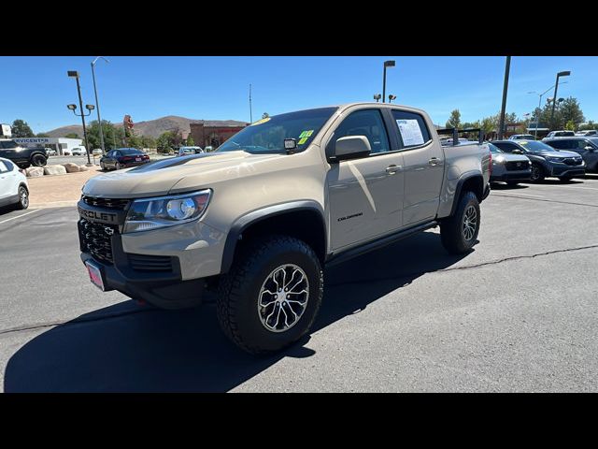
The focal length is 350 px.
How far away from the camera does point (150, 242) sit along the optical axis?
7.05 ft

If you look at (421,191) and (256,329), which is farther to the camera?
(421,191)

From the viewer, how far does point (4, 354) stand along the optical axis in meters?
2.79

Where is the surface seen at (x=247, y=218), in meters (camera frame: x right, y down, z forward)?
(-0.35, -0.04, 2.33)

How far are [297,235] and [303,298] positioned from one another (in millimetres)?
520

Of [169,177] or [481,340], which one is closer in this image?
[169,177]

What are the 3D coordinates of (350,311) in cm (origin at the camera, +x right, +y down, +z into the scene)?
(50, 83, 336)

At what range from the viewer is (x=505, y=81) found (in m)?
17.3

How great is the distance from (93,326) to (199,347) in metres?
1.14

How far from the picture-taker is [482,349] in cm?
263

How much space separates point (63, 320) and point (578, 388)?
4151mm

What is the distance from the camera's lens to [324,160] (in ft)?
9.50

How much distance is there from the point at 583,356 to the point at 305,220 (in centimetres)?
223

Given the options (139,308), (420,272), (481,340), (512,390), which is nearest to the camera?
(512,390)

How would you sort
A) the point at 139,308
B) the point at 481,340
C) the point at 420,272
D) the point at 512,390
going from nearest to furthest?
the point at 512,390 < the point at 481,340 < the point at 139,308 < the point at 420,272

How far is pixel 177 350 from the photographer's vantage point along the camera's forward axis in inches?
110

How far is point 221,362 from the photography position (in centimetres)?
261

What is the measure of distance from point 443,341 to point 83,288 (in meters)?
3.88

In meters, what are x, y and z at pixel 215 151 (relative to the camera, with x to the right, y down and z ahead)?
(-0.87, -0.76, 3.65)

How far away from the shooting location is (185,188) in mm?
2180

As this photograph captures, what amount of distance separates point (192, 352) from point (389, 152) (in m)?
2.62

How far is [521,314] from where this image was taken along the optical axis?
3.14m
